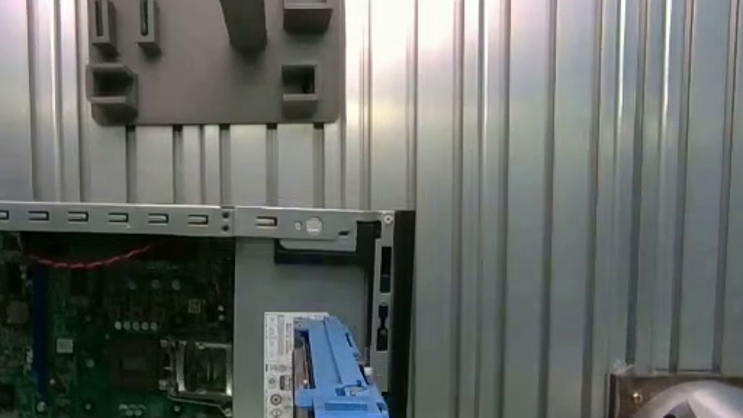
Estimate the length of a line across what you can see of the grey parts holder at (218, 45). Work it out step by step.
Real size ≈ 20.4 cm
Edges: (89, 16), (343, 16)
Size in pixels = 343 − 89 = 254 px
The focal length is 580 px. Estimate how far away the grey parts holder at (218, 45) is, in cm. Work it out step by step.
Depth = focal length × real size ÷ size in pixels = 580 × 20.4 ÷ 254 = 46.6 cm
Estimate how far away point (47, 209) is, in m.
0.31
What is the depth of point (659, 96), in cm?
49.1
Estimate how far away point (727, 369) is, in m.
0.51
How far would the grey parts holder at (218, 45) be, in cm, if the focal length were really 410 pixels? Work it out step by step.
Depth = focal length × real size ÷ size in pixels = 410 × 20.4 ÷ 254 = 32.9 cm
